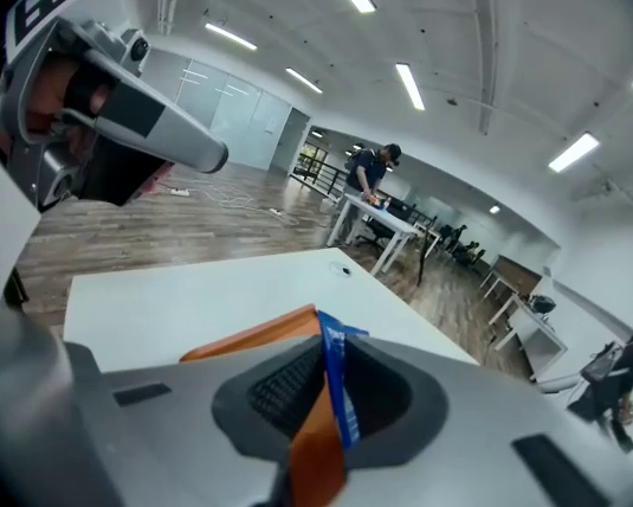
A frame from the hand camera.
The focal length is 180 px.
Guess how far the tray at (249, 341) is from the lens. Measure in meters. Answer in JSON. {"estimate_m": 0.14}
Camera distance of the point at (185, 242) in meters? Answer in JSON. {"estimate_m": 1.38}
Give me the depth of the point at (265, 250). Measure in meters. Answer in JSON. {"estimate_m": 1.80}
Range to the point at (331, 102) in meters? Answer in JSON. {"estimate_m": 4.66}
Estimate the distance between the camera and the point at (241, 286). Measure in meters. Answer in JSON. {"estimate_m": 0.28}
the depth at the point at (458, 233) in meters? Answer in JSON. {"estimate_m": 4.51}
